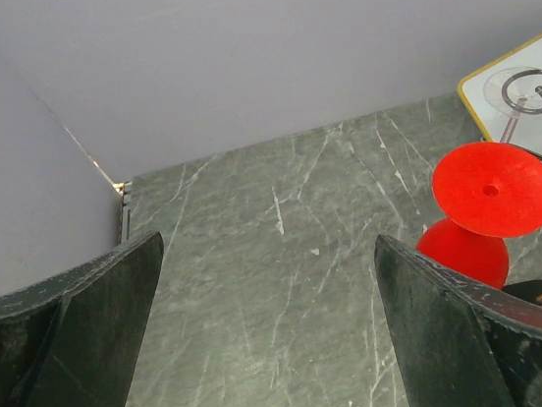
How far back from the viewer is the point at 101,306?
0.325 feet

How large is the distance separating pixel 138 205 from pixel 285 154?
30.1 cm

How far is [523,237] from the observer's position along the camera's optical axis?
575 mm

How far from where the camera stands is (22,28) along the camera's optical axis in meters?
0.521

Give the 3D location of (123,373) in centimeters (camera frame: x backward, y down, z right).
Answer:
(-11.4, 5.0, -4.4)

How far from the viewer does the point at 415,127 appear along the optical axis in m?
0.734

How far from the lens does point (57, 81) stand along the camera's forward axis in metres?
0.594

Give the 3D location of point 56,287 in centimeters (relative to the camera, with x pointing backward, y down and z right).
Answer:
(-9.1, 2.0, -5.1)

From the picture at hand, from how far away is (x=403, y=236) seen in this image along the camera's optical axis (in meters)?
0.612

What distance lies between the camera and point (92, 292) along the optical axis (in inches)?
3.70

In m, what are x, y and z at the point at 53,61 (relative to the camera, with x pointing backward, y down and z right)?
(-0.569, -0.214, -0.328)

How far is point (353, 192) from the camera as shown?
0.676 m

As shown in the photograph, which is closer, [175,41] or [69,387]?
[69,387]

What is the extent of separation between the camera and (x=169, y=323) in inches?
23.58

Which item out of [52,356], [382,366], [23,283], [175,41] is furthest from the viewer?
[175,41]

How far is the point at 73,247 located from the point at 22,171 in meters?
0.137

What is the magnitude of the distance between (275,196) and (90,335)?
24.05 inches

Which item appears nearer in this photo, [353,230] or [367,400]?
[367,400]

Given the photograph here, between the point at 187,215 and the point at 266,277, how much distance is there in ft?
0.659

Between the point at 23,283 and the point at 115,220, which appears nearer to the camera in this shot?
the point at 23,283

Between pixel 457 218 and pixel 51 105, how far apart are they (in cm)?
63.8

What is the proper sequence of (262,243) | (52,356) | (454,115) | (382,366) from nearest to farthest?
(52,356) → (382,366) → (262,243) → (454,115)

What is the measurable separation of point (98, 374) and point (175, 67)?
1.944ft
